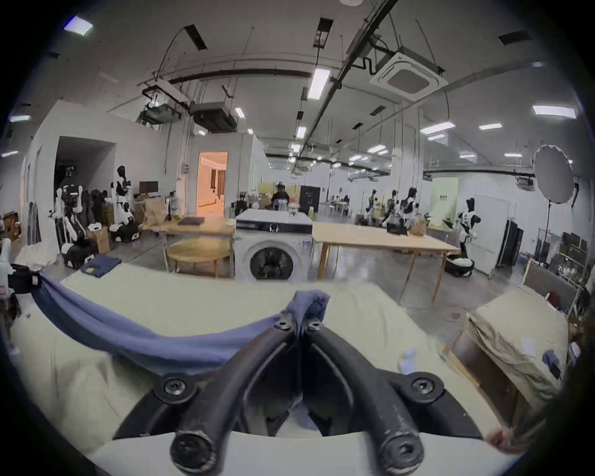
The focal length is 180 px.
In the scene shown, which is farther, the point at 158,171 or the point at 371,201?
the point at 371,201

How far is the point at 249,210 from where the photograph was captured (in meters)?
1.66

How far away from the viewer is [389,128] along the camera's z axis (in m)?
5.71

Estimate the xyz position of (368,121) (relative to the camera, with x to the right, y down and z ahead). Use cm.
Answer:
(342.1, -558.8, 679.0)

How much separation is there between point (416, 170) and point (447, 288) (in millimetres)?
4890

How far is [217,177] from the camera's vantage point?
19.052 ft

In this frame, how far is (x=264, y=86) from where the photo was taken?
488.9 cm

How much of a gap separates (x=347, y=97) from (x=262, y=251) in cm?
700.9

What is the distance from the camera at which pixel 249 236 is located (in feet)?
4.13

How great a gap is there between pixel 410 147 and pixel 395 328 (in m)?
6.76

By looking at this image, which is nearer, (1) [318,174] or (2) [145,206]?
(2) [145,206]

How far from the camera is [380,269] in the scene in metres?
2.77

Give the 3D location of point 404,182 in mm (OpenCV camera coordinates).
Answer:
(3772, -1962, 5276)

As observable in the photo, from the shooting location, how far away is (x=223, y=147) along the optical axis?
5289 mm

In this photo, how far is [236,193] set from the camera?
5.82m

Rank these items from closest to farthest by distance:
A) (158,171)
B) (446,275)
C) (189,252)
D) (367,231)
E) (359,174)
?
(189,252) → (367,231) → (446,275) → (158,171) → (359,174)

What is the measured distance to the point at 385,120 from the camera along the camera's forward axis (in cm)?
479.1

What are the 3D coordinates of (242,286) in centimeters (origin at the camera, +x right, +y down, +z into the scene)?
(-28.6, 25.2, 87.2)

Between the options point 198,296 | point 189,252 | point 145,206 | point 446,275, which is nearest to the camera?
point 198,296

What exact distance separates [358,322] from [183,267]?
219.9cm

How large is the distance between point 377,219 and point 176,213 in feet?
18.68

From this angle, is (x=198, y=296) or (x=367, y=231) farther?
(x=367, y=231)

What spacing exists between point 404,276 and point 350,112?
7.34 meters
